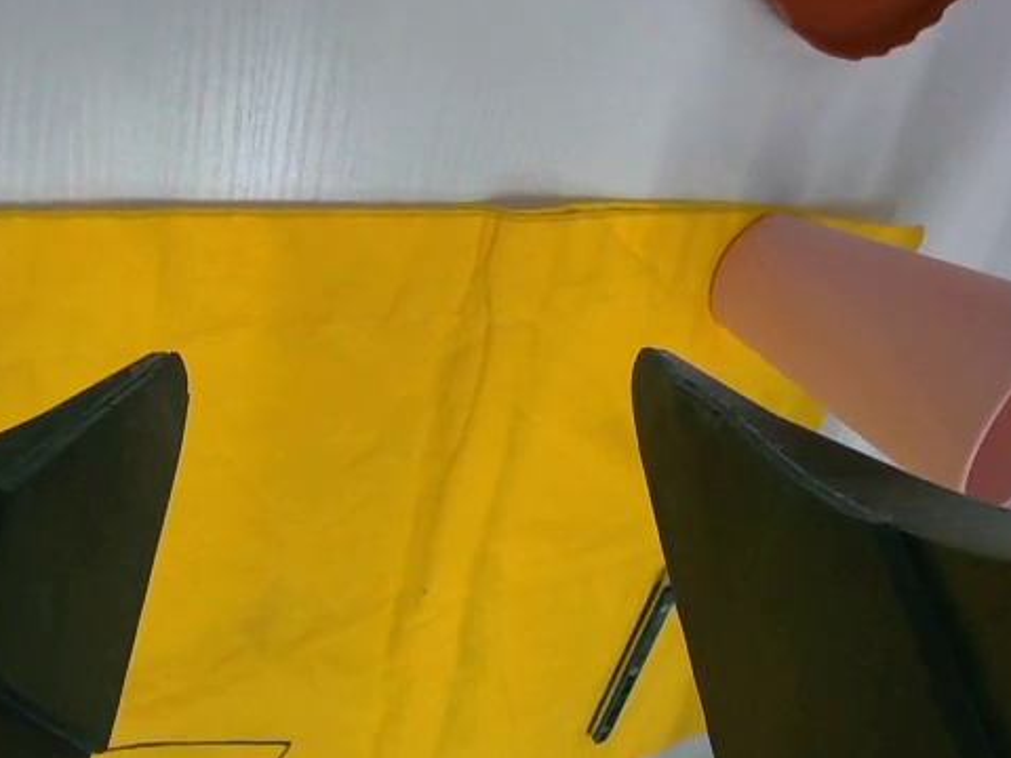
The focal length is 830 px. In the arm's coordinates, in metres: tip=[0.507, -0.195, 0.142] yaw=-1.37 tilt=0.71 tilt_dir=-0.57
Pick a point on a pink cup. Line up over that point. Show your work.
Pink cup: pixel (929, 354)
Where the gripper would land: (208, 202)
Offset right in the picture ~ 0.219 m
Offset up in the picture ~ -0.065 m
Picture right, in the arm's axes = (cos(yaw), sin(yaw)) = (cos(-1.37), sin(-1.37)) = (0.199, -0.980)
Picture up, in the arm's axes = (-sin(yaw), cos(yaw)) = (0.980, 0.199)
Move = offset right * picture right + offset up * picture up = 0.219 * (0.199, -0.980) + (-0.065) * (0.980, 0.199) = (-0.020, -0.228) m
Target = tip + move = (0.507, -0.195) + (-0.020, -0.228) = (0.487, -0.423) m
Distance to move = sqrt((-0.020)**2 + (-0.228)**2) = 0.229 m
Lined up already (within 0.02 m)? 0.229 >= 0.02, so no
